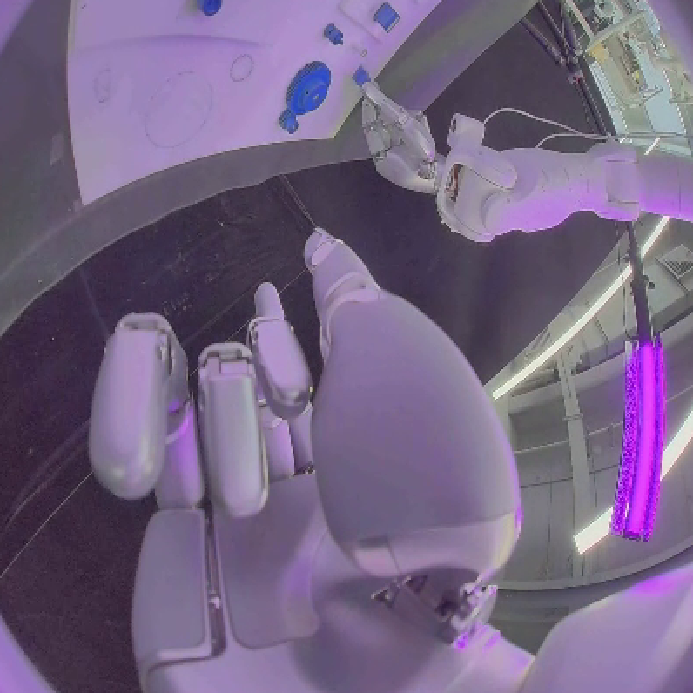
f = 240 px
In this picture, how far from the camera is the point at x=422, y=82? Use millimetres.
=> About 384 millimetres.
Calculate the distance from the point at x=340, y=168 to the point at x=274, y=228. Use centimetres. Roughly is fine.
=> About 35 centimetres.
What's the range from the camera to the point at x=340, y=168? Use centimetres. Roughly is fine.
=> About 87 centimetres.
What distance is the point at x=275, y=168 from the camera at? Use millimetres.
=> About 327 millimetres.
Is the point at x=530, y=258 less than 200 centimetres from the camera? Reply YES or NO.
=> YES.
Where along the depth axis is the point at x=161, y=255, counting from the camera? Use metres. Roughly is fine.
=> About 0.57 metres.
